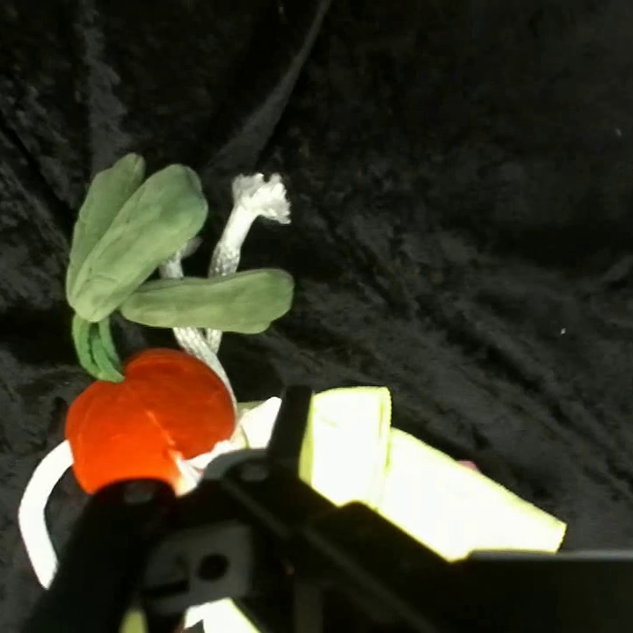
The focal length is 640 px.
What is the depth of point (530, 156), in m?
0.306
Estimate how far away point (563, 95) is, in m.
0.296
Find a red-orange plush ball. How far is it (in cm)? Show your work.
Pixel: (156, 418)
Edge pixels: (119, 383), (179, 476)
Apparent size = √((179 - 119)² + (476 - 383)²) = 111 px
True size ≈ 5.1 cm
Distance from the camera = focal length × true size / apparent size = 640 × 5.1 / 111 = 29.4 cm
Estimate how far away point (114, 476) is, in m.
0.281
